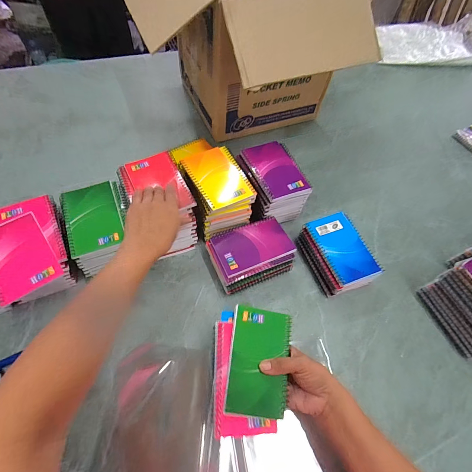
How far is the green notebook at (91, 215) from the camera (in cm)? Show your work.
Opposite edges: (87, 186), (100, 250)
Physical span ≈ 10.5 cm
Span in pixels = sqrt((100 - 87)^2 + (250 - 186)^2) = 65 px
Focal length ≈ 280 px
Distance from the camera = focal length * physical span / span in pixels = 280 * 10.5 / 65 = 45.2 cm
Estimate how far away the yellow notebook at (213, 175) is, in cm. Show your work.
Opposite edges: (200, 152), (236, 206)
Physical span ≈ 11.5 cm
Span in pixels = sqrt((236 - 200)^2 + (206 - 152)^2) = 65 px
Distance from the camera = focal length * physical span / span in pixels = 280 * 11.5 / 65 = 49.5 cm
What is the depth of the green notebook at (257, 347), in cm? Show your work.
Opposite edges: (265, 309), (253, 416)
Physical span ≈ 14.2 cm
Span in pixels = sqrt((265 - 253)^2 + (416 - 309)^2) = 108 px
Distance from the camera = focal length * physical span / span in pixels = 280 * 14.2 / 108 = 36.8 cm
